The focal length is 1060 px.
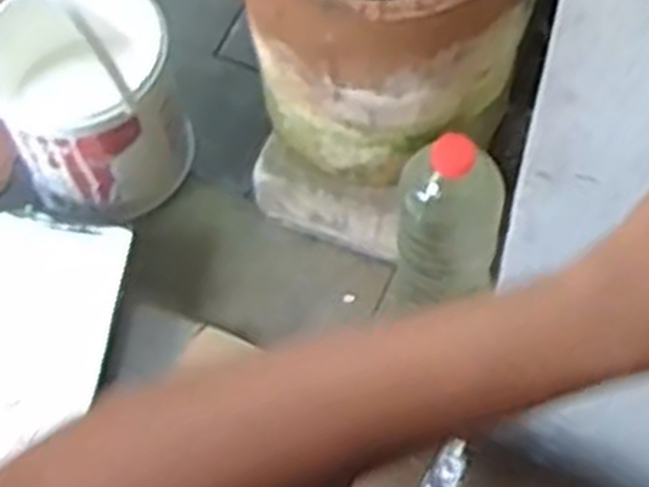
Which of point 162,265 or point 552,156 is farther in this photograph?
point 162,265

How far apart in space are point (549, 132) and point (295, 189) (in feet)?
1.751

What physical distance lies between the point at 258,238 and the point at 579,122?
0.673 meters

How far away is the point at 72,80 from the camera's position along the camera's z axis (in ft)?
3.792

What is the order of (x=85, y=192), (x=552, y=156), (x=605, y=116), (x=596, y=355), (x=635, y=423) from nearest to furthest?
(x=596, y=355) < (x=605, y=116) < (x=552, y=156) < (x=635, y=423) < (x=85, y=192)

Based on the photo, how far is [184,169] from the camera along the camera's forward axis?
116.4 centimetres

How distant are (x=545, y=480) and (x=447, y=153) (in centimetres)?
36.2

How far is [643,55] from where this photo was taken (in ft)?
1.502

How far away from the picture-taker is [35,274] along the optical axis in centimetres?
110.0

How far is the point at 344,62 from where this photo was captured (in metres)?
0.872

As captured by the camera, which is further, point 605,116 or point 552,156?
point 552,156

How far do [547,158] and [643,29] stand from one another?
4.89 inches

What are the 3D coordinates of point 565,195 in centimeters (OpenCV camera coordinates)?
(13.1, -2.6, 57.7)

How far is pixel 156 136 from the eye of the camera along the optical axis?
108.5cm

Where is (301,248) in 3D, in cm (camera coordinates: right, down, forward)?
(-2.5, 0.5, 115.1)

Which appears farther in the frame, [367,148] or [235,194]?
[235,194]

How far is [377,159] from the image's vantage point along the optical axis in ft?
3.261

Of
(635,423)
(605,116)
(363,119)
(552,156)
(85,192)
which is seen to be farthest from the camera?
(85,192)

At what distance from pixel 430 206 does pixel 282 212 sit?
1.016 ft

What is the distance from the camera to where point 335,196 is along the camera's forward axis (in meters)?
1.039

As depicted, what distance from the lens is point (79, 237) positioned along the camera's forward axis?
1.098 metres

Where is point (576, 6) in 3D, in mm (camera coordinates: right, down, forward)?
(107, -101, 452)

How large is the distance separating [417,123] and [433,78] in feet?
0.207
